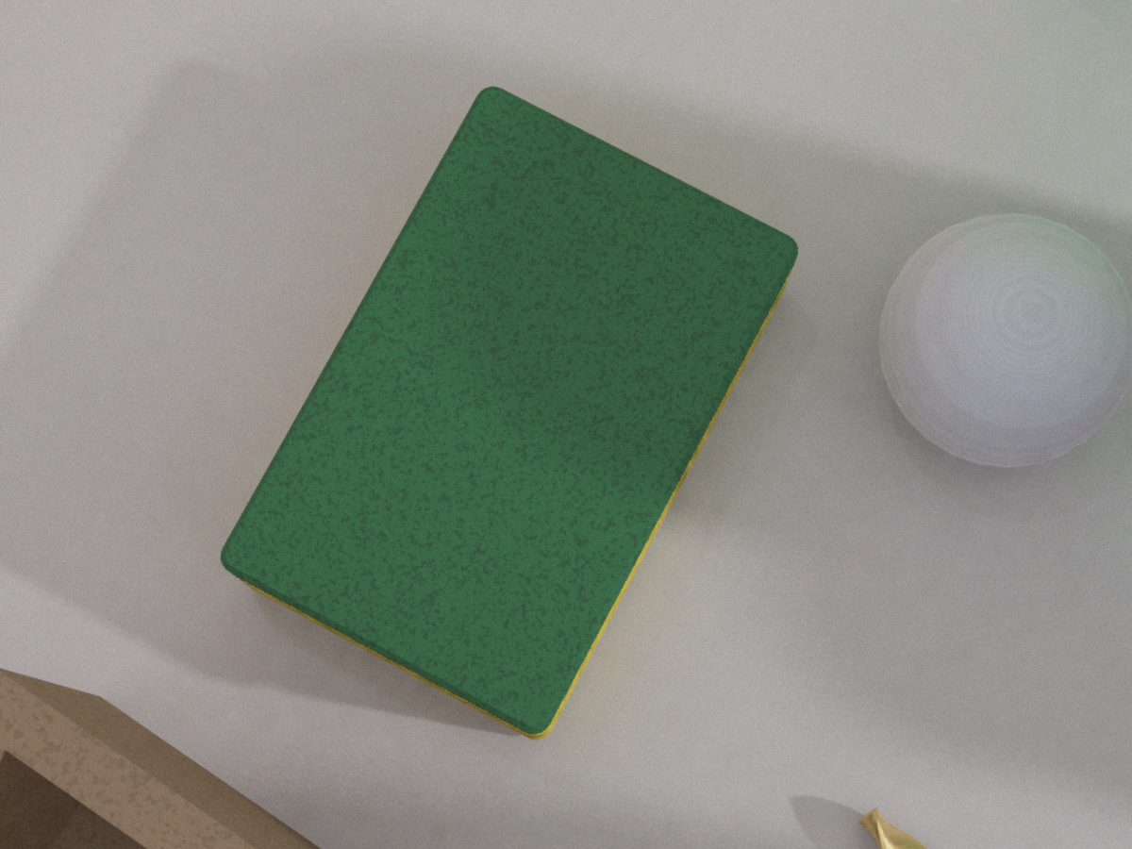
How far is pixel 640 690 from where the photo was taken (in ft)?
1.305

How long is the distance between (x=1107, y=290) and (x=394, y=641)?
12.9 cm

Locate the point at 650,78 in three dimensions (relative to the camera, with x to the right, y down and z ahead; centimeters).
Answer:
(1.5, -6.3, 41.7)

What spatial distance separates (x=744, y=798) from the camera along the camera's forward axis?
395mm

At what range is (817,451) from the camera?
0.405 m

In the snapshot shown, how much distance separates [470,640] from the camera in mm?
369

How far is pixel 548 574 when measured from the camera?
37.1 centimetres

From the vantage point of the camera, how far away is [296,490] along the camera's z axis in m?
0.374

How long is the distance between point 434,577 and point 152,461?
6.5 cm

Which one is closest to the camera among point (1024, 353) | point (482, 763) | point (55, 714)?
point (55, 714)

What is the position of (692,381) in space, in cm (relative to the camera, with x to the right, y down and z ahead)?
(2.1, -0.7, 37.7)

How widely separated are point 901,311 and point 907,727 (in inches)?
2.90

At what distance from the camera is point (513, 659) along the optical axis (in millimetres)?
369

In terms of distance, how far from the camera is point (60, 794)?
0.373 meters

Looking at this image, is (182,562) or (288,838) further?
(182,562)

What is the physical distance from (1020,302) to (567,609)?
0.088 metres

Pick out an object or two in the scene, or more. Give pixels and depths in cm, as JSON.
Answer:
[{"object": "ball", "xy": [1007, 340], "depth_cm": 36.5}]

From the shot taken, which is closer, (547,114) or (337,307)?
(547,114)
